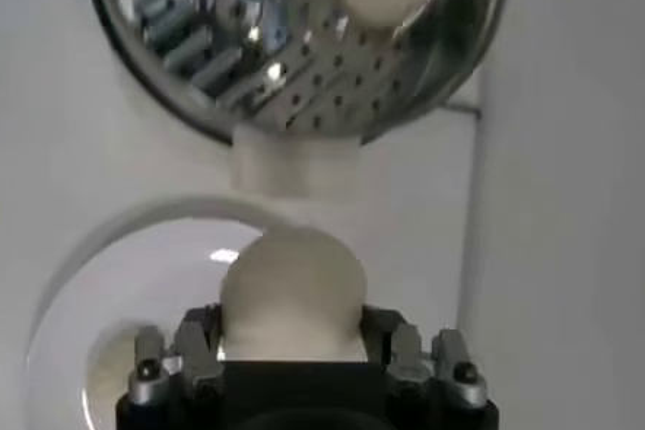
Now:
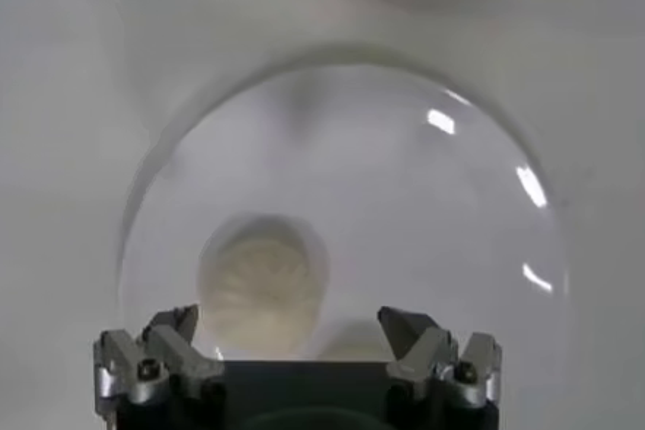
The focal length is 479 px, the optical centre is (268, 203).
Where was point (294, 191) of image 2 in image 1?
[160, 305]
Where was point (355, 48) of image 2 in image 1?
[210, 201]
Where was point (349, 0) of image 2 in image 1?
[207, 167]
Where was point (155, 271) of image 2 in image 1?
[52, 365]
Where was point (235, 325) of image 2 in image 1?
[112, 403]
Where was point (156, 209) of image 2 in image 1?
[56, 321]
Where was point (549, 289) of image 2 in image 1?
hidden
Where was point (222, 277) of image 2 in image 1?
[104, 368]
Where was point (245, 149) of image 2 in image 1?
[124, 277]
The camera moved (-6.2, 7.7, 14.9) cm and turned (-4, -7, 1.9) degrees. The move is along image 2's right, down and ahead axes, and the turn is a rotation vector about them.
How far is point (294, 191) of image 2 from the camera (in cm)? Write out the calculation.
In image 1: (160, 305)
Lens distortion: small
With the camera's turn undone = (160, 305) rotated by (4, 7, -1.9) degrees = (224, 271)
Disparity in y = 271 - 191 = 80 px
Pixels from centre = 271 - 203 = 68 px
Depth = (focal length * move down - pixels from centre * move ahead) / disparity = (479 * 7.7 - 68 * 14.9) / 80 = (3688.3 - 1013.2) / 80 = 2675.1 / 80 = 33.4 cm
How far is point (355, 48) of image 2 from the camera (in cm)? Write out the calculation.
In image 1: (210, 201)
Lens distortion: small
With the camera's turn undone = (210, 201) rotated by (4, 7, -1.9) degrees = (268, 169)
Disparity in y = 169 - 48 = 121 px
Pixels from centre = 169 - 203 = -34 px
Depth = (focal length * move down - pixels from centre * move ahead) / disparity = (479 * 7.7 - (-34) * 14.9) / 121 = (3688.3 - (-506.6)) / 121 = 4194.9 / 121 = 34.7 cm
